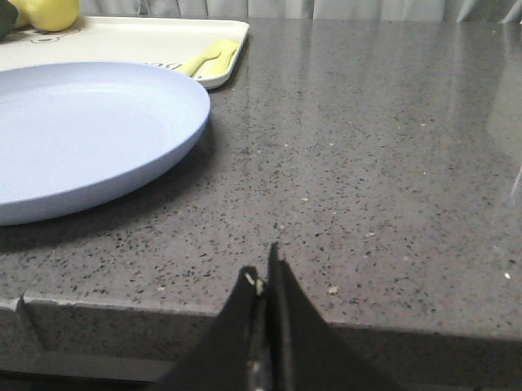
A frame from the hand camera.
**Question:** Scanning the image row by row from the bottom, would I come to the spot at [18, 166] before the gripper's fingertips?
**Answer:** No

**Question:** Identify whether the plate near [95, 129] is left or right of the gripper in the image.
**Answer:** Left

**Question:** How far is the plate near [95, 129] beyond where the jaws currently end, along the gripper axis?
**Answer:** Approximately 22 cm

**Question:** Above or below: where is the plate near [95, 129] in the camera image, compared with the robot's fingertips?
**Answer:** Above

